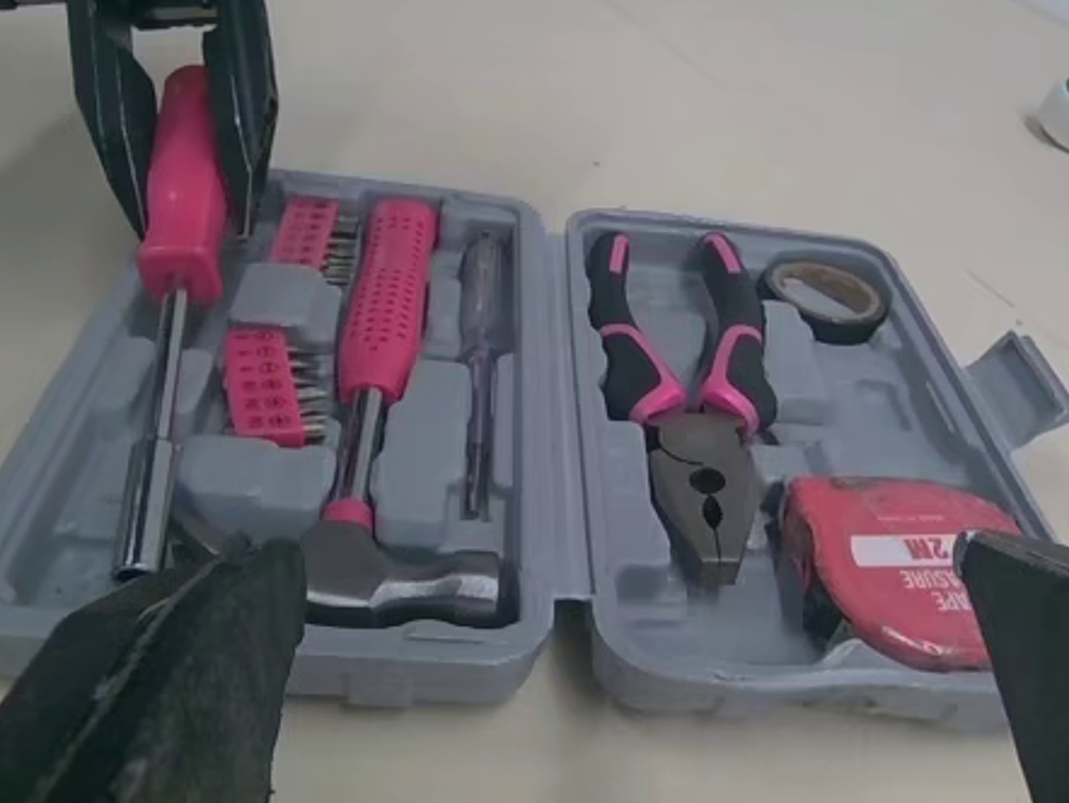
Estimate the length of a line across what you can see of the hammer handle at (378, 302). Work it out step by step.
Real size: about 2.1 cm
Endpoints: (352, 298), (423, 310)
Size in the image = sqrt((423 - 352)^2 + (310 - 298)^2) = 72 px
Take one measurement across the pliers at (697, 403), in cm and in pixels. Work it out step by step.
Real size: about 4.6 cm
Endpoints: (615, 419), (772, 390)
Size in the image = sqrt((772 - 615)^2 + (419 - 390)^2) = 160 px
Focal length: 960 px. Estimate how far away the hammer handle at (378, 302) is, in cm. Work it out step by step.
Distance = focal length * real size / size in the image = 960 * 2.1 / 72 = 28.0 cm
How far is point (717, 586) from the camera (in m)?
0.23
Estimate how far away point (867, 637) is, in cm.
21.1
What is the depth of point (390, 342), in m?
0.27
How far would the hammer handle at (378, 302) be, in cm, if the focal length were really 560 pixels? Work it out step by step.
Distance = focal length * real size / size in the image = 560 * 2.1 / 72 = 16.3 cm
